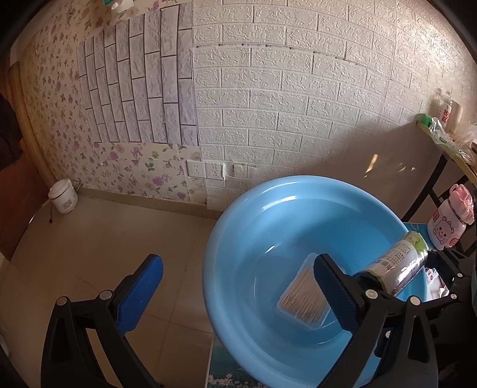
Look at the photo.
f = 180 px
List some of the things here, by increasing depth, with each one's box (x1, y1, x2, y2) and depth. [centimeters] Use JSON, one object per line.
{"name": "blue plastic basin", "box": [203, 176, 407, 388], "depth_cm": 23.2}
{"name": "white wall socket", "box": [205, 162, 225, 180], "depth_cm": 79.0}
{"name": "white wall socket", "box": [186, 160, 206, 178], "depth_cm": 80.0}

